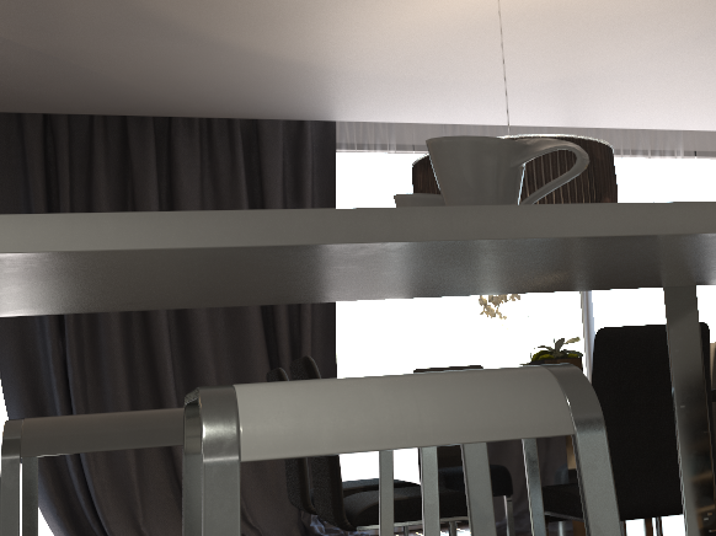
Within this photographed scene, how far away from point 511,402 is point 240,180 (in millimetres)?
5663

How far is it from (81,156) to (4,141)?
0.41 metres

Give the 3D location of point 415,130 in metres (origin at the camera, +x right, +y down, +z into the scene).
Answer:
(0.38, -0.90, 7.14)

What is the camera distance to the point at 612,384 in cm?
308

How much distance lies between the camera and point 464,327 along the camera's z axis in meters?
7.03

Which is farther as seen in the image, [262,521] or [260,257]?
[262,521]

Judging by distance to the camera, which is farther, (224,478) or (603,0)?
(603,0)

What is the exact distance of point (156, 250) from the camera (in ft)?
3.92

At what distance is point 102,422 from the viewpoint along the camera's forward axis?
1.85 metres

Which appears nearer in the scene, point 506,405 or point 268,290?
point 506,405

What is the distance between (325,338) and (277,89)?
1.61 meters

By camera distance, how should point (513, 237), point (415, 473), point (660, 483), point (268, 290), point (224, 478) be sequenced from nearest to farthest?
1. point (224, 478)
2. point (513, 237)
3. point (268, 290)
4. point (660, 483)
5. point (415, 473)

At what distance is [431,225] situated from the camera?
1.25 meters

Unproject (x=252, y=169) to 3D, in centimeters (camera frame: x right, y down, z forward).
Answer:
(-63, -60, 666)

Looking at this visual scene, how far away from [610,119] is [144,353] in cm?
320

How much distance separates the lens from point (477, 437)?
901 mm

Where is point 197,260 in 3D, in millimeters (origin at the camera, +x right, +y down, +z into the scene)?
(-186, -9, 1282)

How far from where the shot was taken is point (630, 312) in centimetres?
737

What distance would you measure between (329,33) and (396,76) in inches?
30.1

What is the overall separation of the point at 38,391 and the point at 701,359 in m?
4.86

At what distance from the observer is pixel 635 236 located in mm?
1312

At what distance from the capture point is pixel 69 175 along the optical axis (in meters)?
6.24

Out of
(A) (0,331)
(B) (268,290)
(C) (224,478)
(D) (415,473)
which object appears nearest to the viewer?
(C) (224,478)
